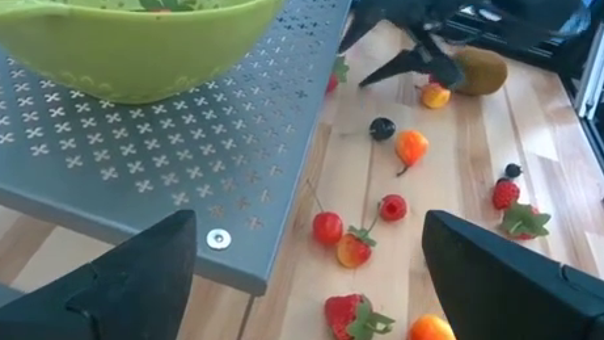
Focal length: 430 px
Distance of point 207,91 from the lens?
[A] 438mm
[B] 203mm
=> B
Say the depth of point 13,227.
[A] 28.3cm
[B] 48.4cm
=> A
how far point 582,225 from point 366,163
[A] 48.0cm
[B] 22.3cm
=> B
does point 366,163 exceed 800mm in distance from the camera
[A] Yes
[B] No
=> B
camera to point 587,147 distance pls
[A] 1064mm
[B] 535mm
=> B
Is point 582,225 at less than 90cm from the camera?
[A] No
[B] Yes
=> B
